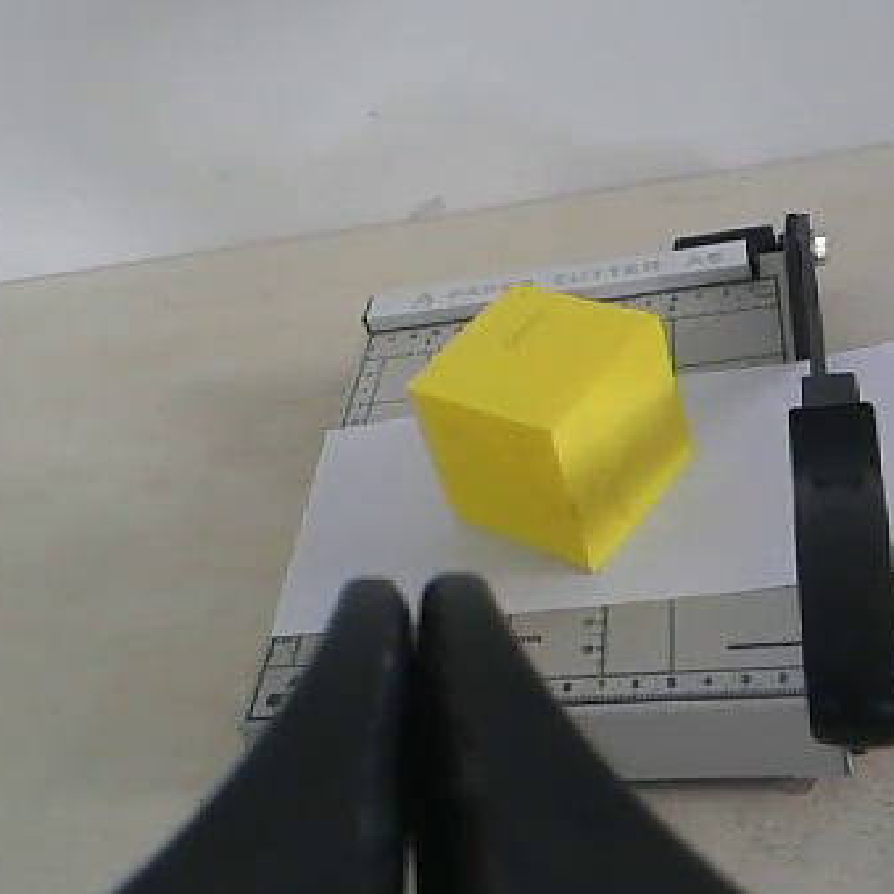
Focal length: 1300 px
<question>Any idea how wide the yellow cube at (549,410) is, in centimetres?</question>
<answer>8.4 cm</answer>
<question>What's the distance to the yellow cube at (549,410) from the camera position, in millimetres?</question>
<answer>385 mm</answer>
